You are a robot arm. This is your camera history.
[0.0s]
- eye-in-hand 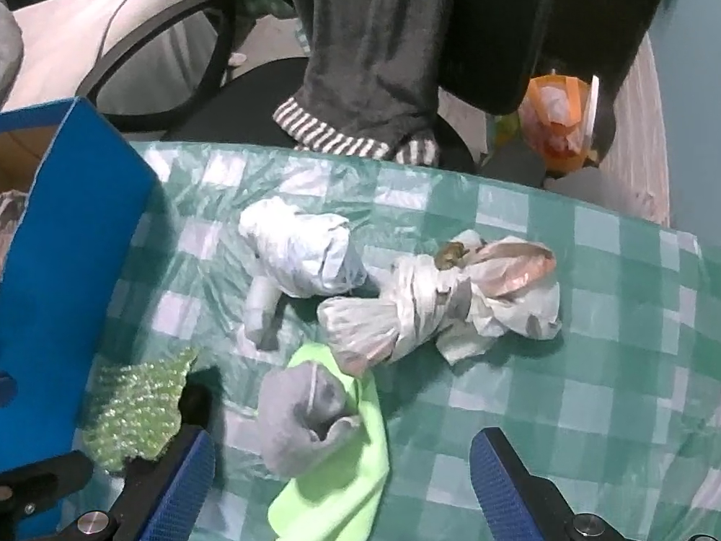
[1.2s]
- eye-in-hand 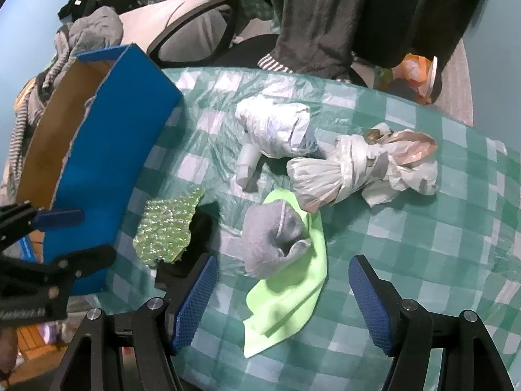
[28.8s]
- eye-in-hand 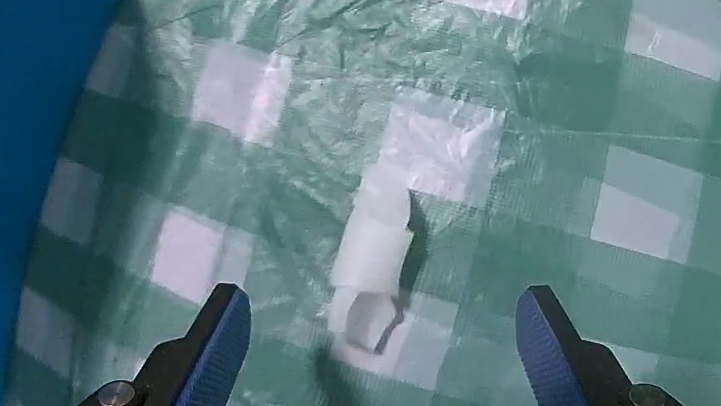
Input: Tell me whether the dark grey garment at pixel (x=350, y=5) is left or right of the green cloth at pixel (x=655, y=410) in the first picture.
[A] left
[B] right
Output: [A]
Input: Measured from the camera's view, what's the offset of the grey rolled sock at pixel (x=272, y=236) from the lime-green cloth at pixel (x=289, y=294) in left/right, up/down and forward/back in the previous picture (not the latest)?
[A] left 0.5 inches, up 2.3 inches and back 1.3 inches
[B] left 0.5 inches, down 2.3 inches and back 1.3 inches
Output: [A]
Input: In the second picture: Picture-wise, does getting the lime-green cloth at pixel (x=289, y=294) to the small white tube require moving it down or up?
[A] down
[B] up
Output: [B]
